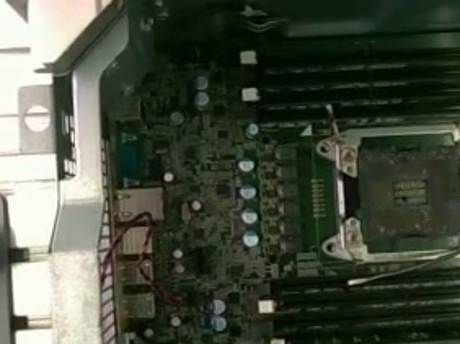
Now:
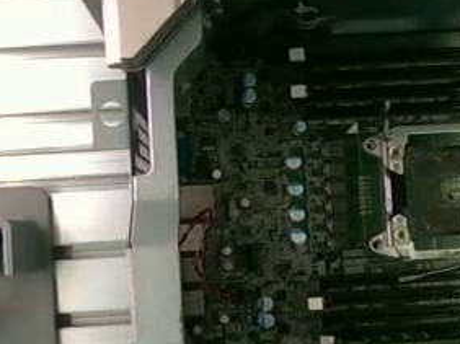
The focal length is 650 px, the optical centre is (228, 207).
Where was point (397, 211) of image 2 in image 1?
[350, 213]
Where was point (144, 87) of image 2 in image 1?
[71, 91]
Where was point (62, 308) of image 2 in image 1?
[17, 311]
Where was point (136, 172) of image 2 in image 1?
[64, 176]
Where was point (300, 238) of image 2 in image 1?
[253, 241]
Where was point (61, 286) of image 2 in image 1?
[16, 288]
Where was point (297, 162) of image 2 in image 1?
[250, 165]
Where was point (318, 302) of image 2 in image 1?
[269, 305]
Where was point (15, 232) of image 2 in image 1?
out of view
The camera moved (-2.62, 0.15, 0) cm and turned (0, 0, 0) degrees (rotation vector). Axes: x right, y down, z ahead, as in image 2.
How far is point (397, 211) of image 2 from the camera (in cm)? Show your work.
In image 1: (350, 213)
Lens distortion: small
Without the rotation = (350, 213) rotated by (0, 0, 0) degrees = (350, 213)
Parallax in x = 350 - 397 = -47 px
Pixels from centre = 350 - 228 = 122 px
Depth = (focal length · move right - pixels from centre · move ahead) / parallax = (650 · (-2.62) - 122 · 0) / (-47) = (-1703 - 0) / (-47) = -1703 / (-47) = 36.2 cm
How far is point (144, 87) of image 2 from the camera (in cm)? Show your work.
In image 1: (71, 91)
Lens distortion: small
Without the rotation = (71, 91) rotated by (0, 0, 0) degrees = (71, 91)
Parallax in x = 71 - 144 = -73 px
Pixels from centre = 71 - 228 = -157 px
Depth = (focal length · move right - pixels from centre · move ahead) / parallax = (650 · (-2.62) - (-157) · 0) / (-73) = (-1703 - 0) / (-73) = -1703 / (-73) = 23.3 cm
